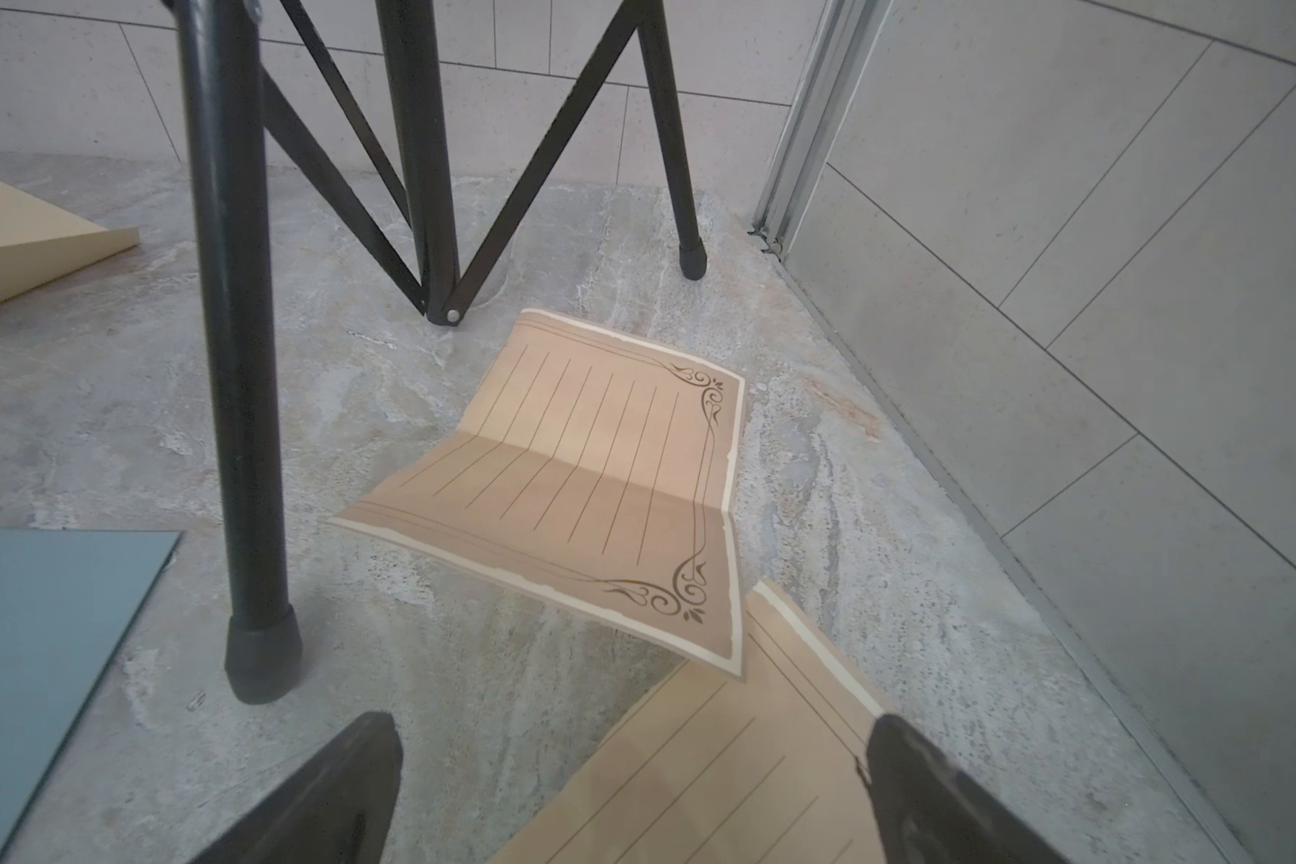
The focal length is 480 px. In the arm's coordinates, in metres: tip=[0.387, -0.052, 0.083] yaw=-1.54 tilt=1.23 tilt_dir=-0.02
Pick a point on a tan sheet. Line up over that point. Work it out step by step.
Tan sheet: pixel (734, 779)
Spot straight below the gripper: (595, 810)
Offset right in the image ≈ 0.044 m
Offset up in the image ≈ 0.010 m
Image right, in the arm's axes = (cos(yaw), sin(yaw)) = (cos(-1.54), sin(-1.54)) = (0.031, -1.000)
Image up, in the arm's axes = (-sin(yaw), cos(yaw)) = (1.000, 0.031)
Move = offset right × image right + offset up × image up = 0.044 × (0.031, -1.000) + 0.010 × (1.000, 0.031) = (0.011, -0.044) m
New position = tip + move = (0.387, -0.052) + (0.011, -0.044) = (0.398, -0.096) m
Length of the move = √(0.011² + (-0.044)²) = 0.045 m
Already lined up (within 0.02 m)? 0.045 ≥ 0.02, so no
